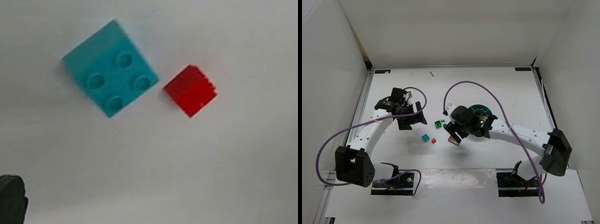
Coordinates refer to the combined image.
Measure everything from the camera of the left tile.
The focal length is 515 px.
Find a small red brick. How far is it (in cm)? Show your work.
Pixel: (190, 91)
Opposite edges: (175, 104), (206, 76)
Apparent span = √((206 − 175)² + (104 − 76)²) = 42 px
Actual span ≈ 2.2 cm
Depth = focal length × actual span ÷ apparent span = 515 × 2.2 ÷ 42 = 27.0 cm
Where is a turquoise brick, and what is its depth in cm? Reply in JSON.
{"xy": [111, 67], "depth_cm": 23.5}
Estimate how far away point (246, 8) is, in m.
0.270
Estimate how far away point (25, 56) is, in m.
0.236
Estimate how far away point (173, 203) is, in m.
0.329
